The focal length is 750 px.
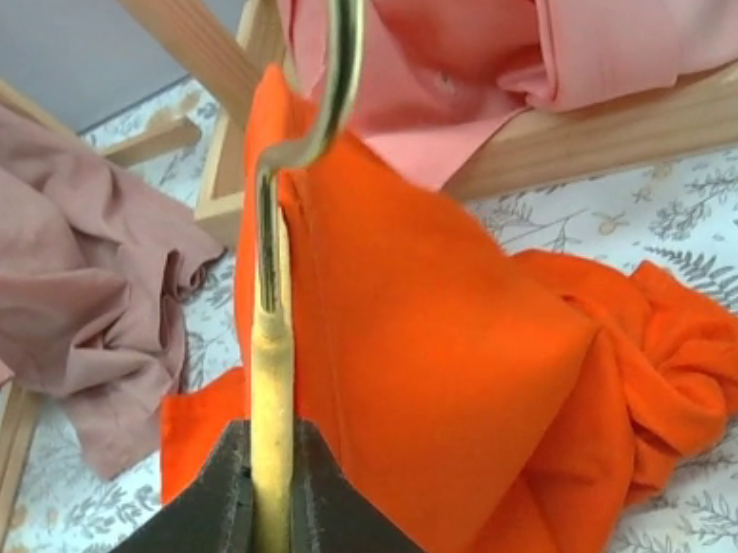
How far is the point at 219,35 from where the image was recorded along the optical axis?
22.21 inches

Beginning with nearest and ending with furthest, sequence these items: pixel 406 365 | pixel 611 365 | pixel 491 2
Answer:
pixel 406 365 < pixel 611 365 < pixel 491 2

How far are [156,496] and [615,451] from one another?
32.5 cm

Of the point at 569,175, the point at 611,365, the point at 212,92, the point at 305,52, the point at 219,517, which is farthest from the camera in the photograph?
the point at 212,92

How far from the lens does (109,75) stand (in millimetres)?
784

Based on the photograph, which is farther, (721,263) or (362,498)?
(721,263)

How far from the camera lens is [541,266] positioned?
0.434m

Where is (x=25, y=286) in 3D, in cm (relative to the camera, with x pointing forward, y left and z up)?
(51.5, 24.6, -0.6)

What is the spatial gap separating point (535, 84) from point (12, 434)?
0.491 meters

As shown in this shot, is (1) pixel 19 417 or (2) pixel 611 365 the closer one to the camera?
(2) pixel 611 365

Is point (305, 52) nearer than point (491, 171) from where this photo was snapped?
No

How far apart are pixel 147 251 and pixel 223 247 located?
0.063 m

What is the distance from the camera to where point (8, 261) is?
21.89 inches

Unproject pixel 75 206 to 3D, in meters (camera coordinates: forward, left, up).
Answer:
(0.671, 0.271, 0.065)

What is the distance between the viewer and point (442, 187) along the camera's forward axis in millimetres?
451

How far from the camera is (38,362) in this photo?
0.596m

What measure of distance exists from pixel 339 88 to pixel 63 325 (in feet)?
1.783

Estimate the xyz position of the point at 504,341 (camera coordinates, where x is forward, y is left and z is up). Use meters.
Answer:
(0.262, -0.046, -0.023)

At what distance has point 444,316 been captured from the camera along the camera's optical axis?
9.75 inches

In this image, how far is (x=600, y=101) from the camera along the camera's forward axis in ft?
1.260

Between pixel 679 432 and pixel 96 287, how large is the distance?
438mm

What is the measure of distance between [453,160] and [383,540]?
14.89 inches

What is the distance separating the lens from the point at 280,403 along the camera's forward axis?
0.110 m
